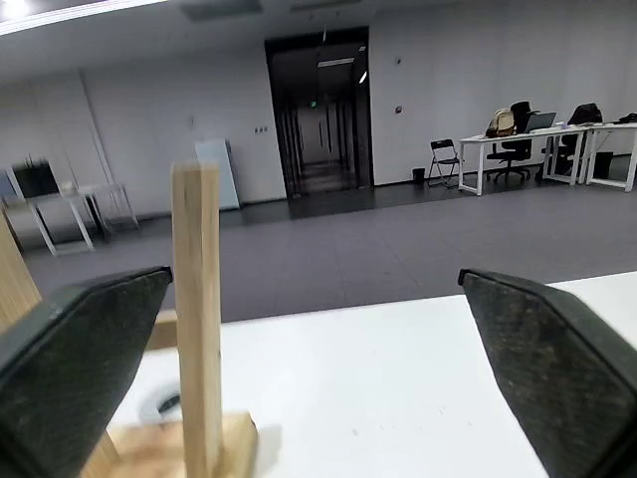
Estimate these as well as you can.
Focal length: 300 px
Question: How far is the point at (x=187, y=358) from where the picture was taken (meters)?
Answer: The camera is 0.192 m from the point at (x=187, y=358).

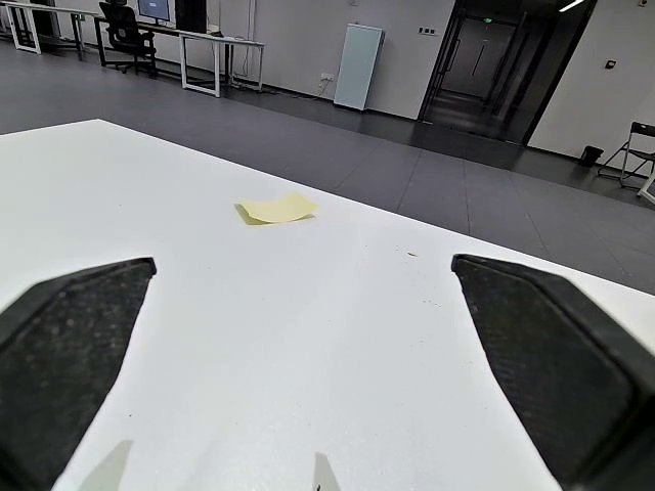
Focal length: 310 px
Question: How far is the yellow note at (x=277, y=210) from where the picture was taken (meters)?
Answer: The camera is 0.379 m from the yellow note at (x=277, y=210).

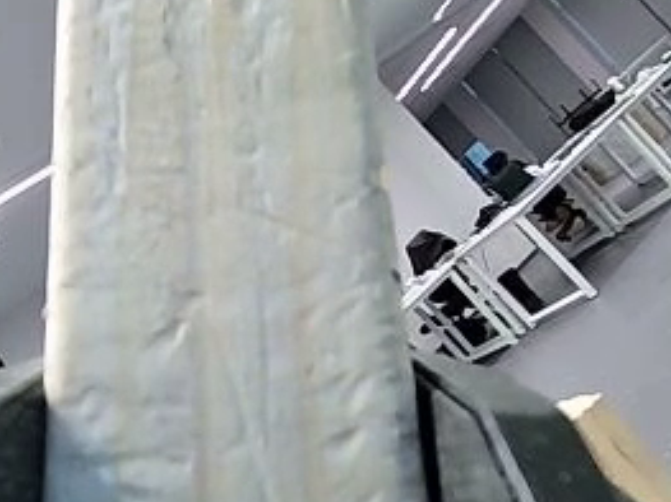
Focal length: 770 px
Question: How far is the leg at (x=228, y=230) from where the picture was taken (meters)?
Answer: The camera is 0.086 m from the leg at (x=228, y=230).

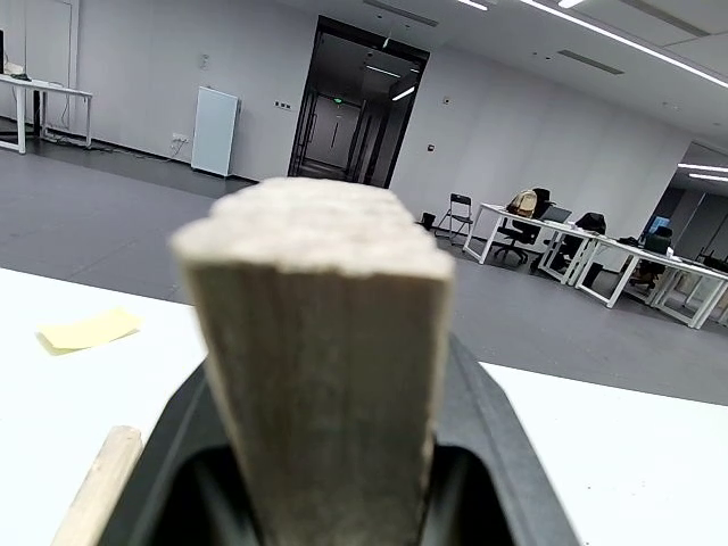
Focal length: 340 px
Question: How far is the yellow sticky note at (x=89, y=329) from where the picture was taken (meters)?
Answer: The camera is 0.354 m from the yellow sticky note at (x=89, y=329).

